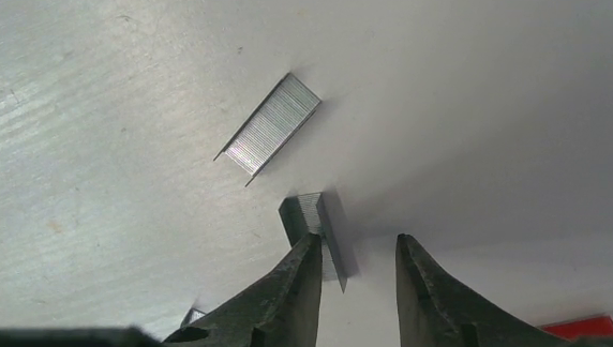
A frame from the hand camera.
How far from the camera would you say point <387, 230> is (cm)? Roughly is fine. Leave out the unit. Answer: 15
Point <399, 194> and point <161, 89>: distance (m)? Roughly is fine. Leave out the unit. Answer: 0.08
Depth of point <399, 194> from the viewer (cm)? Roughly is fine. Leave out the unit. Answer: 14
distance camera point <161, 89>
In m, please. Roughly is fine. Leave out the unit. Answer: 0.14
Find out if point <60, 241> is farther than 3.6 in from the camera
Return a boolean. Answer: True
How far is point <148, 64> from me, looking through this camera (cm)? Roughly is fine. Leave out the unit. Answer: 14
